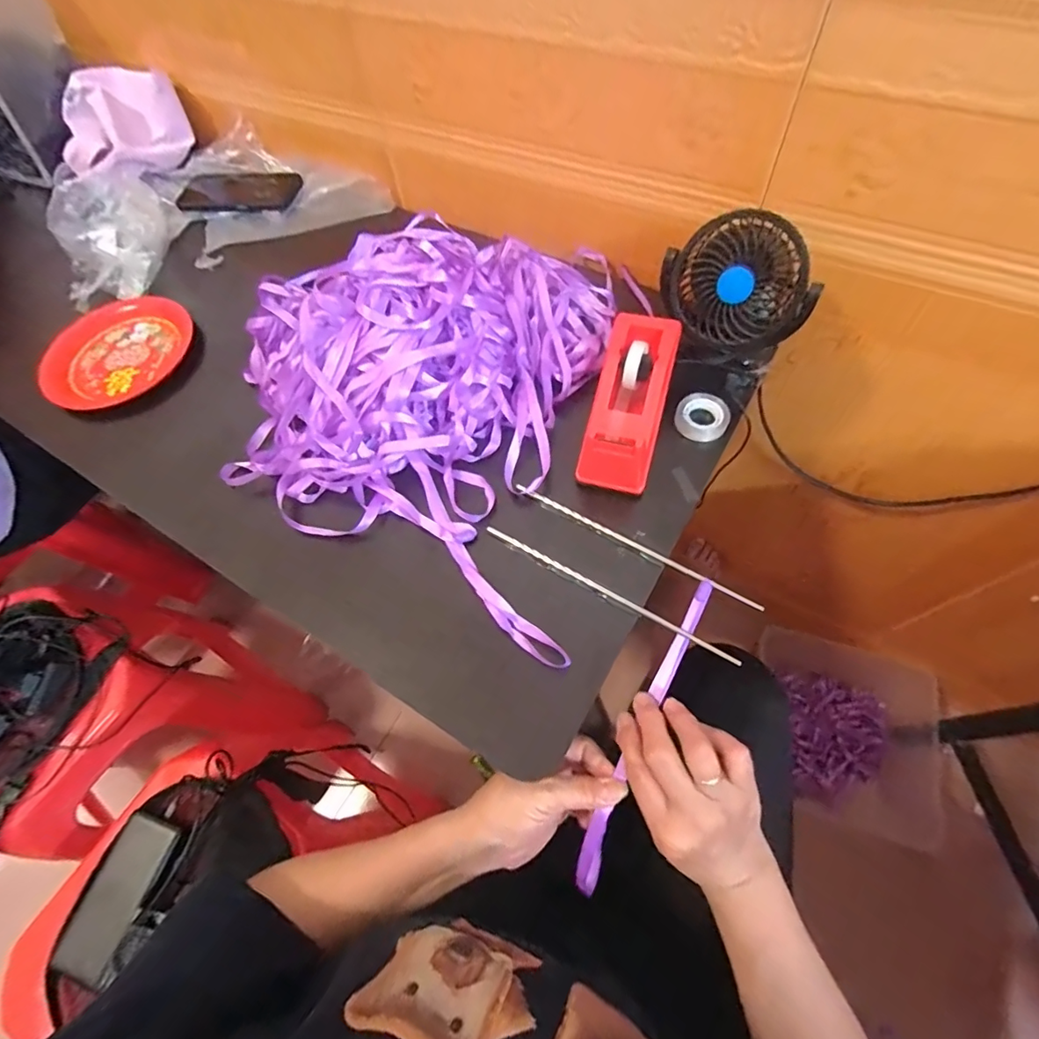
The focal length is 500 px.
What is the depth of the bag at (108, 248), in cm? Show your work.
Edge pixels: (60, 247), (182, 215)
Real size ≈ 16.0 cm
Size in the image = √((182 - 60)² + (247 - 215)²) = 126 px
Distance = focal length · real size / size in the image = 500 · 16.0 / 126 = 63.5 cm
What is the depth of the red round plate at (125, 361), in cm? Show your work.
Edge pixels: (41, 393), (192, 318)
Real size ≈ 19.8 cm
Size in the image = √((192 - 41)² + (393 - 318)²) = 169 px
Distance = focal length · real size / size in the image = 500 · 19.8 / 169 = 58.6 cm
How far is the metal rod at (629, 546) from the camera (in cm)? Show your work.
Edge pixels: (515, 488), (764, 610)
Real size ≈ 23.2 cm
Size in the image = √((764 - 515)² + (610 - 488)²) = 277 px
Distance = focal length · real size / size in the image = 500 · 23.2 / 277 = 41.9 cm
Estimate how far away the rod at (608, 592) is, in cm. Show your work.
Edge pixels: (485, 528), (740, 663)
Real size ≈ 23.1 cm
Size in the image = √((740 - 485)² + (663 - 528)²) = 289 px
Distance = focal length · real size / size in the image = 500 · 23.1 / 289 = 40.0 cm
